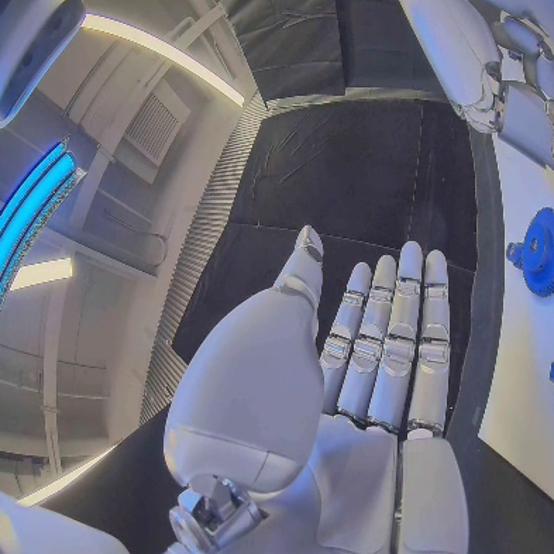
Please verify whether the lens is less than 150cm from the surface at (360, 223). Yes
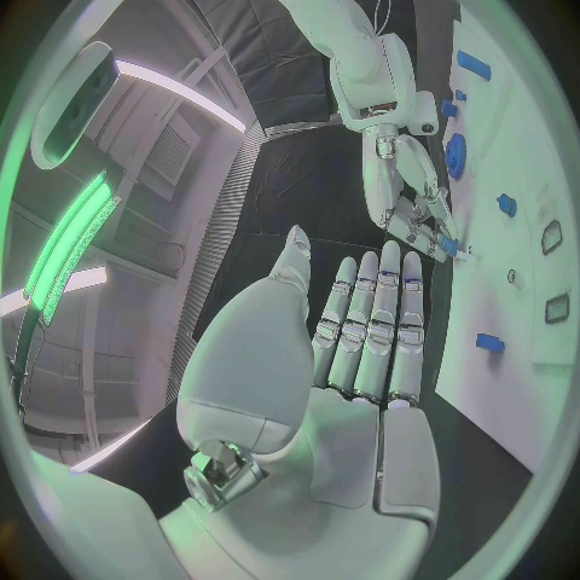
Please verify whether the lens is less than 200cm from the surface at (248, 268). Yes
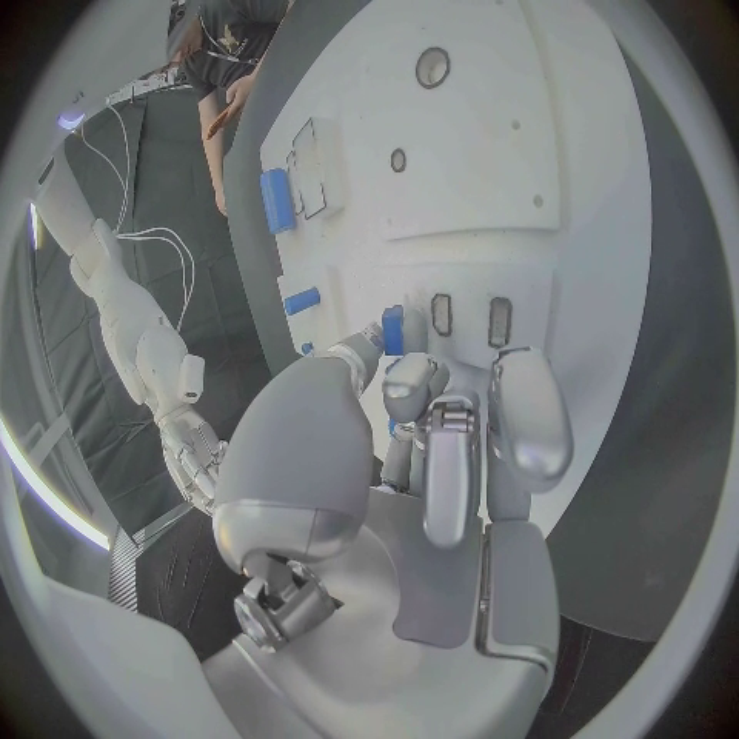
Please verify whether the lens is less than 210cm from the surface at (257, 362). Yes
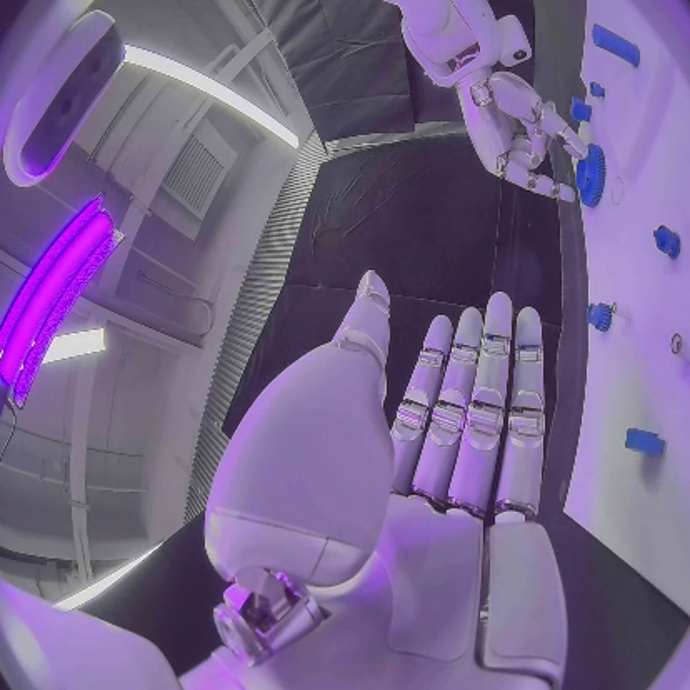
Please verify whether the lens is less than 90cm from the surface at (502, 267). Yes
